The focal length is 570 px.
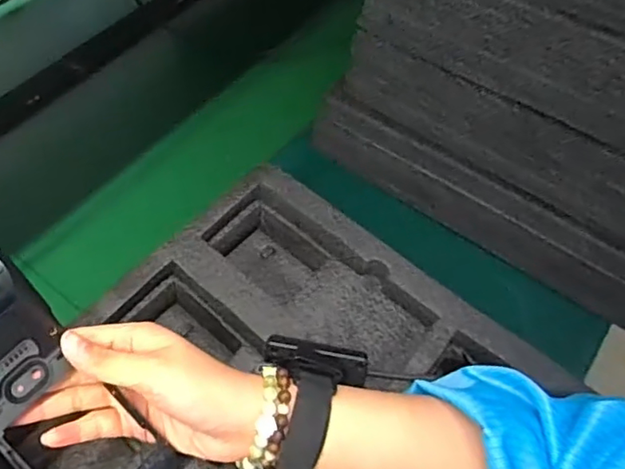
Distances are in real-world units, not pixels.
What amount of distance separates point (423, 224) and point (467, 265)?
59mm

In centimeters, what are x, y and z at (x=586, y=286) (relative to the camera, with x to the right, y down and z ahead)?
(24.0, 4.5, 58.1)

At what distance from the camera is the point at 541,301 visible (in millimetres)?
597

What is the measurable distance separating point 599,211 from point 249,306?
0.30 metres

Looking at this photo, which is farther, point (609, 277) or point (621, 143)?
point (609, 277)

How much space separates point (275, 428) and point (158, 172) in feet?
1.35

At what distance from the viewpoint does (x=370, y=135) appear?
2.005ft

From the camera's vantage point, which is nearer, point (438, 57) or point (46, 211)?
point (438, 57)

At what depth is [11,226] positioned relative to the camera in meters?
0.72

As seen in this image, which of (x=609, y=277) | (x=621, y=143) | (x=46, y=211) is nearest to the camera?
(x=621, y=143)

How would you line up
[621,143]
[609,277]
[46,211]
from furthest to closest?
[46,211] → [609,277] → [621,143]

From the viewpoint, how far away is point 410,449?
38.3cm

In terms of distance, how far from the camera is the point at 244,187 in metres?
0.53

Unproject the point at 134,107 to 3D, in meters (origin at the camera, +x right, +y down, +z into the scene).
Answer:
(-0.260, -0.185, 0.790)

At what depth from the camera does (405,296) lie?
0.50 metres

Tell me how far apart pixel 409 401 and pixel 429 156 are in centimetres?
27.5

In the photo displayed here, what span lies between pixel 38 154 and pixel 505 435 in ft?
2.09

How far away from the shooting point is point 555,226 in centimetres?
55.6

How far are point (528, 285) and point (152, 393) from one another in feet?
1.31

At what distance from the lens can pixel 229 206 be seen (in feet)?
1.68

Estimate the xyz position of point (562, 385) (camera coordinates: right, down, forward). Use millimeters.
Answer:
(173, 107, 461)

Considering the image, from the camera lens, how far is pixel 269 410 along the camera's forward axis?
0.35 m
